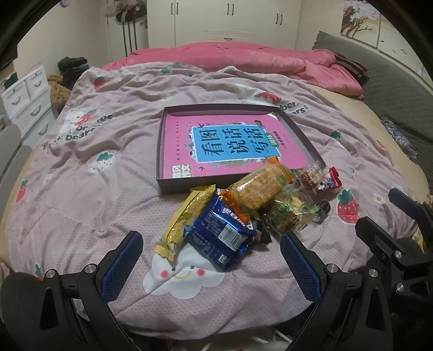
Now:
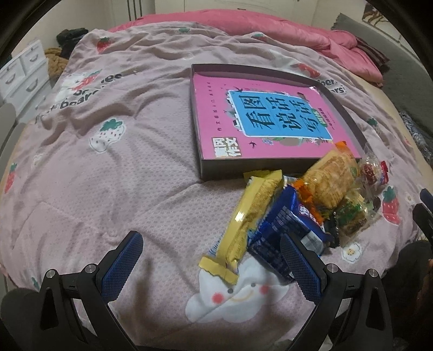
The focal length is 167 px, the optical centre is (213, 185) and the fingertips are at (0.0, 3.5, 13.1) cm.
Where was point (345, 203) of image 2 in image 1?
[275, 206]
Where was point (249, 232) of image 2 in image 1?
[187, 227]
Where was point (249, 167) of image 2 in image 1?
[194, 184]
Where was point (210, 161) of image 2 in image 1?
[164, 180]
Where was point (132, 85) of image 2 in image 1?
[120, 126]
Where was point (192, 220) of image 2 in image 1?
[152, 220]
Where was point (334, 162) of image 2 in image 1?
[257, 174]
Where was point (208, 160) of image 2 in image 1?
[161, 180]
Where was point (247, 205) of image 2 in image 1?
[184, 207]
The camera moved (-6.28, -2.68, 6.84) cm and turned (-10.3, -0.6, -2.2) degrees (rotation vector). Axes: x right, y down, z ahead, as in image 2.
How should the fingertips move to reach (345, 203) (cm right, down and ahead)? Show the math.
Same point in image 1: (275, 206)
Lens distortion: too large to triangulate
Depth by eye: about 14.1 cm
Right of the camera: about 14.6 cm
Down from the camera: about 2.1 cm
Offset = (right, down, depth) - fingertips = (14.6, 2.1, 14.1) - (0.0, 3.5, 13.1) = (14.6, -1.4, 1.0) cm
Between the fingers? no
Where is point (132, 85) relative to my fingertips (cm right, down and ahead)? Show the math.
Same point in image 1: (120, 126)
Lens distortion: too large to triangulate
Depth by eye: about 22.8 cm
Right of the camera: about -14.0 cm
Down from the camera: about -17.2 cm
Offset = (right, down, depth) - fingertips = (-14.0, -17.2, 22.8) - (0.0, 3.5, 13.1) = (-14.0, -20.7, 9.7) cm
Between the fingers? no
